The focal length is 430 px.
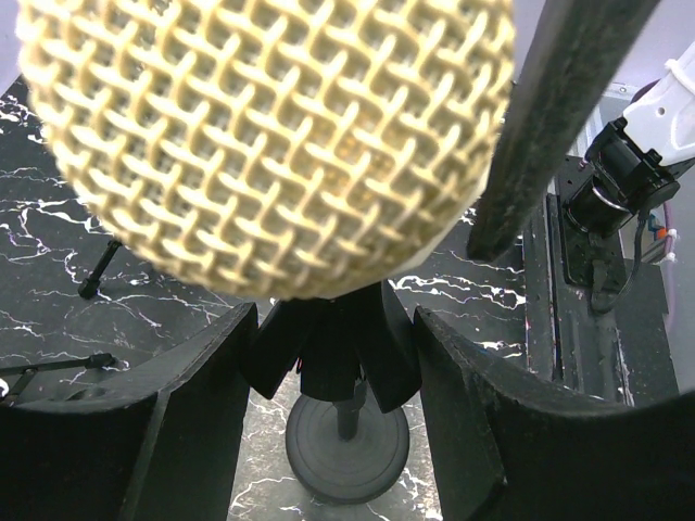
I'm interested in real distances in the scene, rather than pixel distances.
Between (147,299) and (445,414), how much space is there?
408 millimetres

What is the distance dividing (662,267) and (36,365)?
2.250ft

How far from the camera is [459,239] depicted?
1.654ft

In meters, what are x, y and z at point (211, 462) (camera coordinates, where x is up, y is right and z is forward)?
(-0.044, -0.028, 0.093)

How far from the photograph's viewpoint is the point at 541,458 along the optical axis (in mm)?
56

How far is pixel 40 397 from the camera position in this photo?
1.270 feet

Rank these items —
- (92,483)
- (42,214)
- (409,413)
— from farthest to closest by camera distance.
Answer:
(42,214) > (409,413) > (92,483)

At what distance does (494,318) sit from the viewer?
0.46m

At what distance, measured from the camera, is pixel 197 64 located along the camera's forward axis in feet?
0.19

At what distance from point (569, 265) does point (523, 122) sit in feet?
1.63

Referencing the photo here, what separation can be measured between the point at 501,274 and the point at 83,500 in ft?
1.59

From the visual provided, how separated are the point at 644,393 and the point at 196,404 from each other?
0.49 m

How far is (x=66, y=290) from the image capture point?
439 millimetres

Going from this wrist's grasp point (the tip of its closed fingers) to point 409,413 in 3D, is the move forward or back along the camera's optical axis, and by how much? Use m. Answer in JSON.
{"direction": "forward", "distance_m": 0.254}

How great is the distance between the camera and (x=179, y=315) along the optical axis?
1.425 ft

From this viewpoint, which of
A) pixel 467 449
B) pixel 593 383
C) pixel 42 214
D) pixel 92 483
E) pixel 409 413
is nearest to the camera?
pixel 92 483

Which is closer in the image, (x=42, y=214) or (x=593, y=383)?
(x=593, y=383)

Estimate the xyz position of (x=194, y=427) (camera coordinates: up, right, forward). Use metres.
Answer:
(-0.032, -0.028, 0.082)

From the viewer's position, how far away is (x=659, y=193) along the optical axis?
41.4 centimetres

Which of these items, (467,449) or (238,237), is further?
(467,449)

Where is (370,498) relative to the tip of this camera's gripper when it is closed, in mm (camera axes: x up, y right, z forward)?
(-185, 29, 215)

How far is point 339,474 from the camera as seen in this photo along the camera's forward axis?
372 millimetres

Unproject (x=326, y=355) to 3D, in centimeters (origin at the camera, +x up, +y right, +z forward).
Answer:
(-2.7, -0.4, 12.8)

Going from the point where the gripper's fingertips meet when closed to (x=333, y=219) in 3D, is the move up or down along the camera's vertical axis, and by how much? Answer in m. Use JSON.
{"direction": "up", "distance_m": 0.025}

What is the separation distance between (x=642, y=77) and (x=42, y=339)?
0.88 m

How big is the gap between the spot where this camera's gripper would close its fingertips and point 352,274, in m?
0.08

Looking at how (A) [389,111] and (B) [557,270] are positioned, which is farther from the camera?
(B) [557,270]
